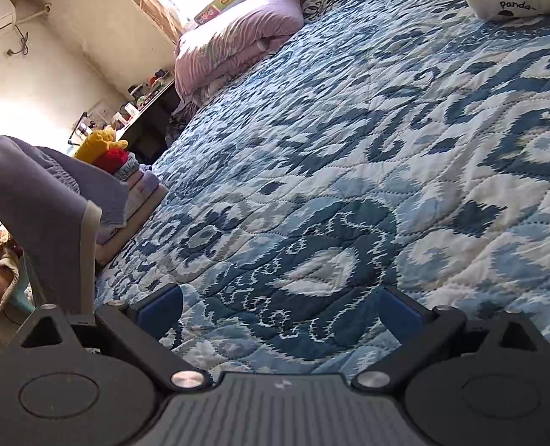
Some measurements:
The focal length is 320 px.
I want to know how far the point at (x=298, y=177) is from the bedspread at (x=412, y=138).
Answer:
About 143 mm.
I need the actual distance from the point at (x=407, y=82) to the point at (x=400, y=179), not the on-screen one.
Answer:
Around 180 mm, point to point.
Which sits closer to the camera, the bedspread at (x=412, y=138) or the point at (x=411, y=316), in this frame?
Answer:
The point at (x=411, y=316), by the look of it.
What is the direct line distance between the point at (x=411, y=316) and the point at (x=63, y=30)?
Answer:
My estimate is 2884 mm.
